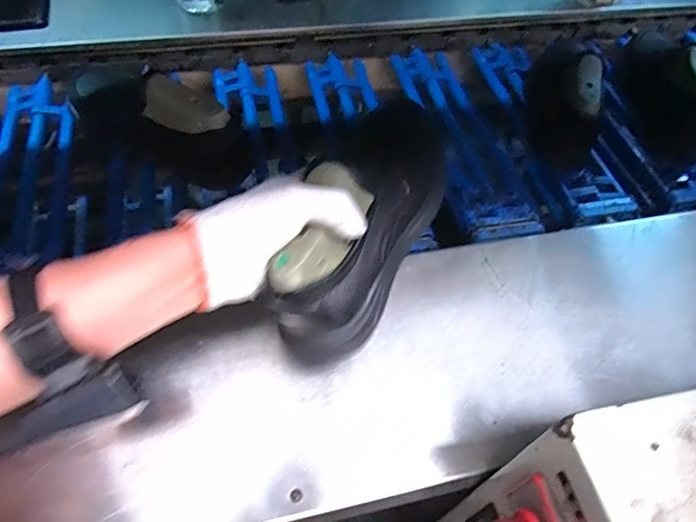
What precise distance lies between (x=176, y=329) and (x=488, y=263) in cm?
32.5

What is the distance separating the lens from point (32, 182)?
645 mm

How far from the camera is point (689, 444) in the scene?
29.3 centimetres

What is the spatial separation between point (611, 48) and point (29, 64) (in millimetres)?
955

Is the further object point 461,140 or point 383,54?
point 383,54

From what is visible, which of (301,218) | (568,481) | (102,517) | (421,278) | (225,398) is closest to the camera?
(568,481)

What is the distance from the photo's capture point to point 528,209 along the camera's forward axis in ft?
2.114

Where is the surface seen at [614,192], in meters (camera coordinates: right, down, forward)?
(0.352, -0.091, 0.672)

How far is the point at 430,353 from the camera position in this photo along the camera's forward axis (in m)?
0.484

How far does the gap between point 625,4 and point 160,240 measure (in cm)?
97.6

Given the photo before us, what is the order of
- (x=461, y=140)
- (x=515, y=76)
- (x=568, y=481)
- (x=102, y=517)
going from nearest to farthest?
(x=568, y=481)
(x=102, y=517)
(x=461, y=140)
(x=515, y=76)

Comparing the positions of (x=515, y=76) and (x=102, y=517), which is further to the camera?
(x=515, y=76)

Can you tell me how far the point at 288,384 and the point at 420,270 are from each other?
7.16 inches

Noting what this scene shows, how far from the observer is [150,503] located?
0.399 metres

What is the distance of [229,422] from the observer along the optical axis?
0.439 metres

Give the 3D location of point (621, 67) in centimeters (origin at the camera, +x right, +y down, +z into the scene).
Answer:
(44.1, -31.3, 82.2)

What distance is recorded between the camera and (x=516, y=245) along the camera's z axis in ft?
1.876

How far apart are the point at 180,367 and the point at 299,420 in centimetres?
11.8

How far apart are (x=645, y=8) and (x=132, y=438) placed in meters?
1.077

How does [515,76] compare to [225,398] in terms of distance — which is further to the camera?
[515,76]

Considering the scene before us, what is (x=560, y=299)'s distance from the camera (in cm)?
53.7

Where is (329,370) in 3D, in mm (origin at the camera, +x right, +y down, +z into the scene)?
(-17, 101, 469)

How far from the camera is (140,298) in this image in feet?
1.084
